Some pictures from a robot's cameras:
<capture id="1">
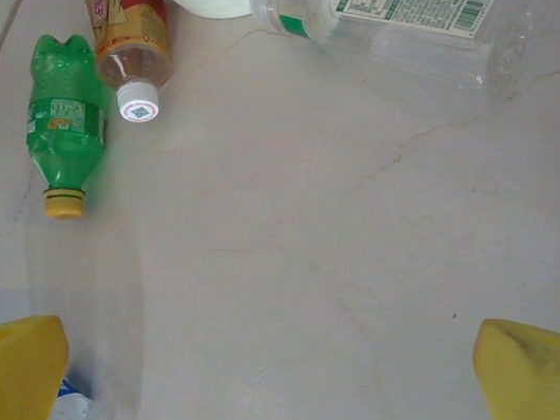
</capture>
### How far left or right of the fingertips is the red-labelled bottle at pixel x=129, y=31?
I'd say 10.8 cm left.

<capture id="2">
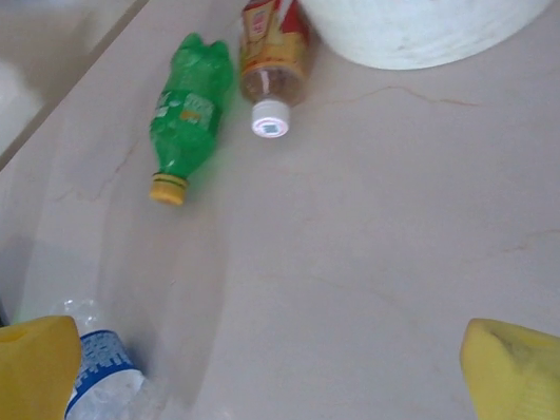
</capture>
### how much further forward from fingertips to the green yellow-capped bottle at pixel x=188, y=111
28.1 cm.

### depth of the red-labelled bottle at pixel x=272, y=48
Around 34.0 cm.

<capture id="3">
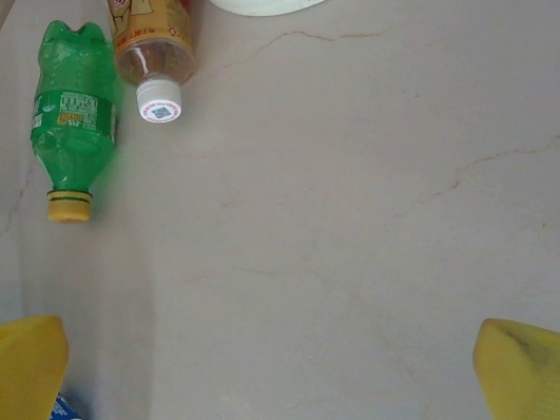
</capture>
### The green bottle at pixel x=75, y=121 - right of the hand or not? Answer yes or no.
No

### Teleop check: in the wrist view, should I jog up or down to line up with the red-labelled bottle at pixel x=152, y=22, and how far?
4.7 cm up relative to the gripper axis.

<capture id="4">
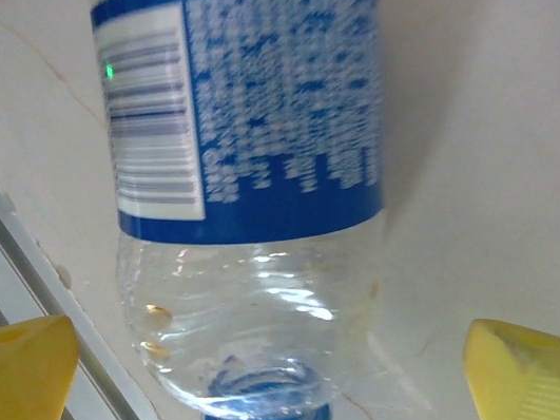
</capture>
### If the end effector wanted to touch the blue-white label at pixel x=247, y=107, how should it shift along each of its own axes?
Go 0.4 cm left, 5.4 cm up and 0.4 cm back.

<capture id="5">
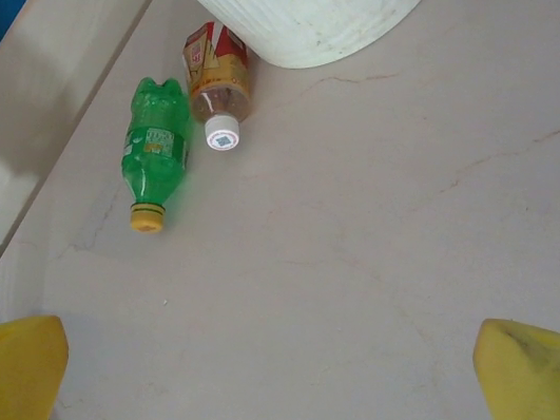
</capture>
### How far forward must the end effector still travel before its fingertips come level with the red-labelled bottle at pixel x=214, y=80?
30.9 cm forward.

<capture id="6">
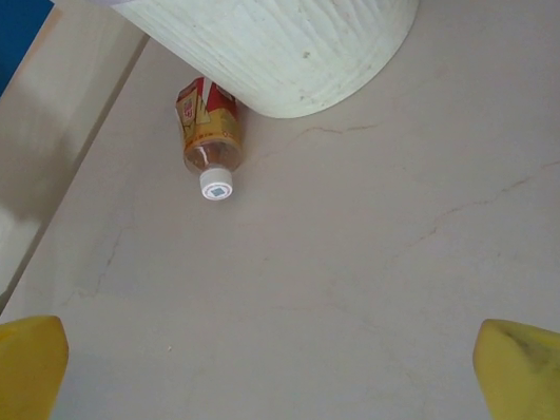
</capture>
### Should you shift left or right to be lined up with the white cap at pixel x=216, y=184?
Pretty sure it's left.

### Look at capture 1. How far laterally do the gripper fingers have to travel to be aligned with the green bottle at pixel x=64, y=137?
Around 16.9 cm left.

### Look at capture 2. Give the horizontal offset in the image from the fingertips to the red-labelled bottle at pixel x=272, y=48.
It's 0.2 cm right.

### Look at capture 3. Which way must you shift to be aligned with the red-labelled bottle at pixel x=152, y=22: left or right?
Left, I think.

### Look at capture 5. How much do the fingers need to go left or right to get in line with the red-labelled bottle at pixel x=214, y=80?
It's 5.0 cm left.

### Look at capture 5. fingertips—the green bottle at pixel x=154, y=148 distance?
About 32.6 cm straight-line.

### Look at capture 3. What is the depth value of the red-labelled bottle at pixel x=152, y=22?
Maybe 28.7 cm.

